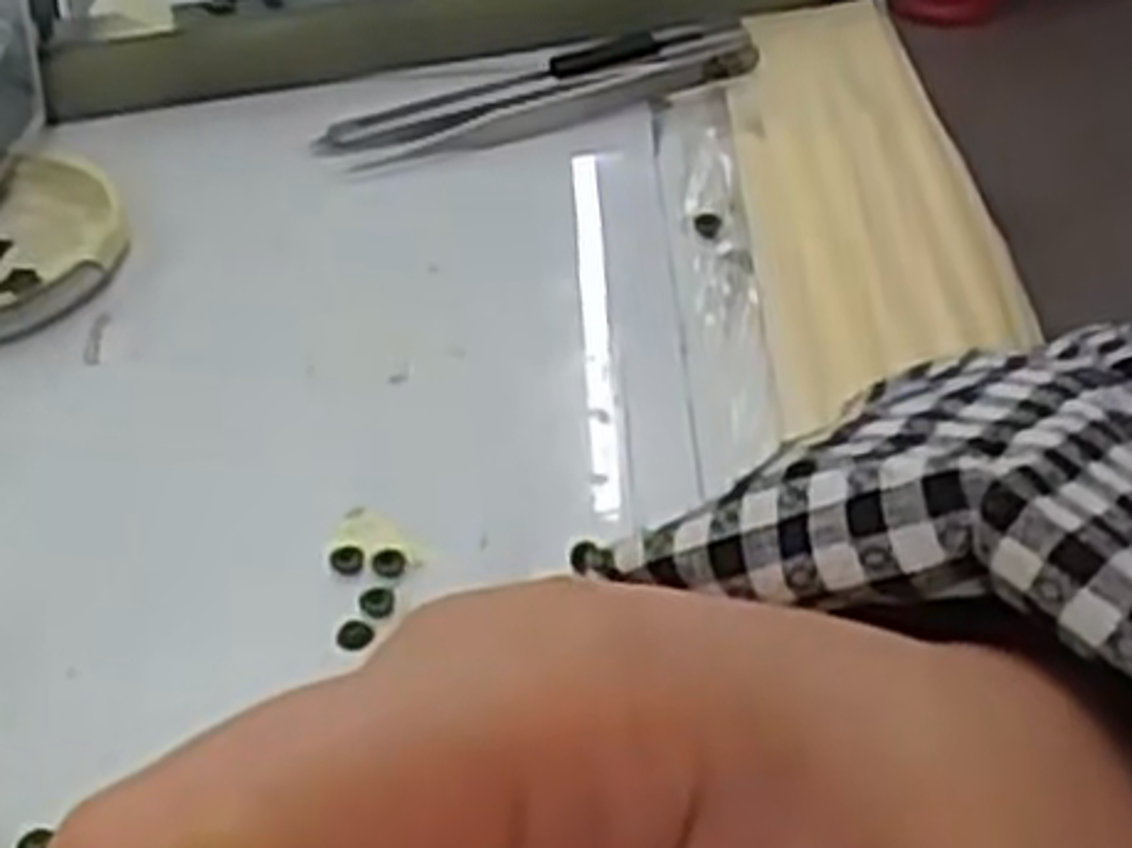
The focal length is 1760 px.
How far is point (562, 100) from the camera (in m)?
0.500
